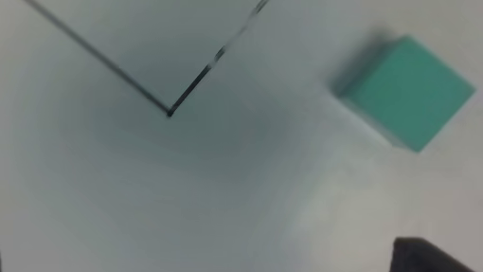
Grasp planning: width of the teal block at (408,94)?
43 millimeters

distance from camera to the teal block at (408,94)?
269 millimeters

